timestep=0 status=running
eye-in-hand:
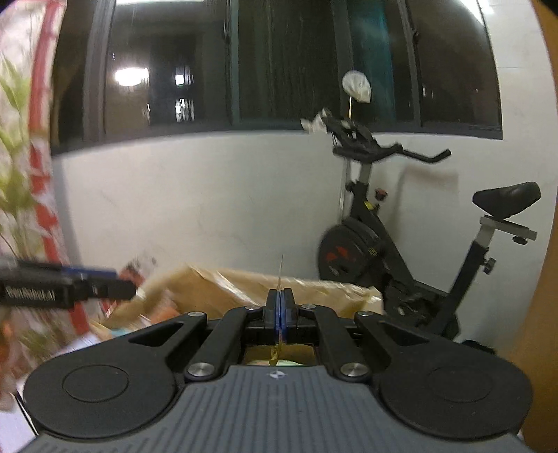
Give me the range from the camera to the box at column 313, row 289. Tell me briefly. I'd say 31.6 cm.
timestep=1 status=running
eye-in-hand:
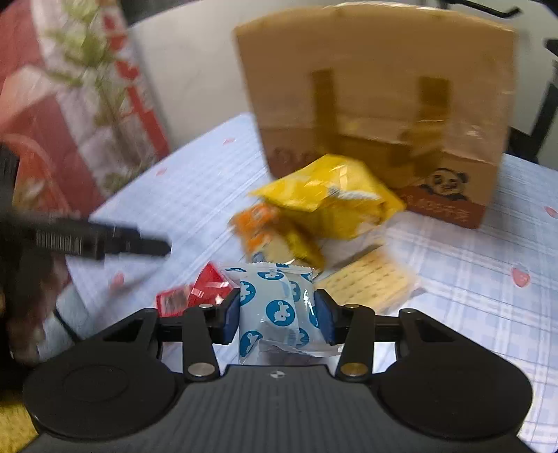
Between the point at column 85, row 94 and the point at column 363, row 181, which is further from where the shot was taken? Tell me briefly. The farther one is the point at column 85, row 94.
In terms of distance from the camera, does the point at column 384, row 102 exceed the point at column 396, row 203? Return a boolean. False
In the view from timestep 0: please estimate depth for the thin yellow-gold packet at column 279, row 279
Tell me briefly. 34.1 cm or so.
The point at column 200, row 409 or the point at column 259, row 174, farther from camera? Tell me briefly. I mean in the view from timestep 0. My answer is the point at column 259, row 174.
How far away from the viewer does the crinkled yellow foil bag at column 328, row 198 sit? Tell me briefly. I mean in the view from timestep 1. Maybe 20.7 cm.
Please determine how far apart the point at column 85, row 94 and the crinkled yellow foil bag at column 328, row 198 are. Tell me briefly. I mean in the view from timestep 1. Close to 81.6 cm.
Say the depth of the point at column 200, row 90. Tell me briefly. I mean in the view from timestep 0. 115.6 cm or so.
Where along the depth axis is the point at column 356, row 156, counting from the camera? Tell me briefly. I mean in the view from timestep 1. Roughly 25.9 cm.
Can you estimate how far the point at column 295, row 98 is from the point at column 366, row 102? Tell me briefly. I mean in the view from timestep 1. I get 8.2 cm.
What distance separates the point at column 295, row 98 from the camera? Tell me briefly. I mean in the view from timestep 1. 25.8 cm or so.
